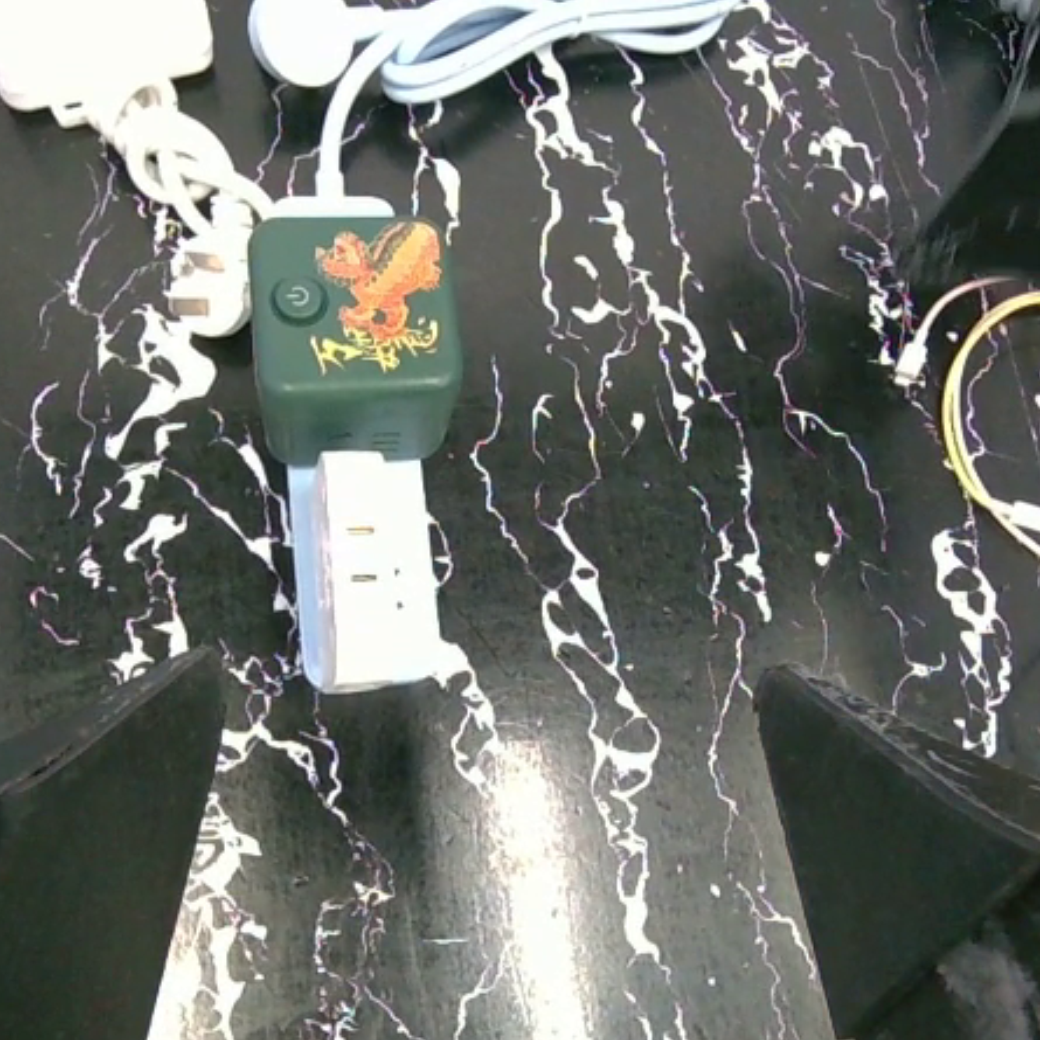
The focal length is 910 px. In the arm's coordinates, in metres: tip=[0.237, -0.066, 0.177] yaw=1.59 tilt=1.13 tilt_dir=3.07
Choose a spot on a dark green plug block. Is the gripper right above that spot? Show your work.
Dark green plug block: pixel (351, 295)
Going straight down, the gripper lands at: (404, 742)
Offset right in the image ≈ -0.028 m
Offset up in the image ≈ 0.116 m
Image right, in the arm's axes = (cos(yaw), sin(yaw)) = (cos(1.59), sin(1.59)) = (-0.019, 1.000)
Image up, in the arm's axes = (-sin(yaw), cos(yaw)) = (-1.000, -0.019)
Move = offset right × image right + offset up × image up = -0.028 × (-0.019, 1.000) + 0.116 × (-1.000, -0.019) = (-0.115, -0.030) m
Target = tip + move = (0.237, -0.066) + (-0.115, -0.030) = (0.122, -0.096) m
Distance to move = √((-0.115)² + (-0.030)²) = 0.119 m
Lined up (within 0.02 m)? 0.119 ≥ 0.02, so no
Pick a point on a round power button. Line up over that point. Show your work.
Round power button: pixel (300, 297)
Going straight down, the gripper lands at: (404, 742)
Offset right in the image ≈ -0.041 m
Offset up in the image ≈ 0.112 m
Image right, in the arm's axes = (cos(yaw), sin(yaw)) = (cos(1.59), sin(1.59)) = (-0.019, 1.000)
Image up, in the arm's axes = (-sin(yaw), cos(yaw)) = (-1.000, -0.019)
Move = offset right × image right + offset up × image up = -0.041 × (-0.019, 1.000) + 0.112 × (-1.000, -0.019) = (-0.111, -0.043) m
Target = tip + move = (0.237, -0.066) + (-0.111, -0.043) = (0.126, -0.109) m
Distance to move = √((-0.111)² + (-0.043)²) = 0.119 m
Lined up already (within 0.02 m)? 0.119 ≥ 0.02, so no
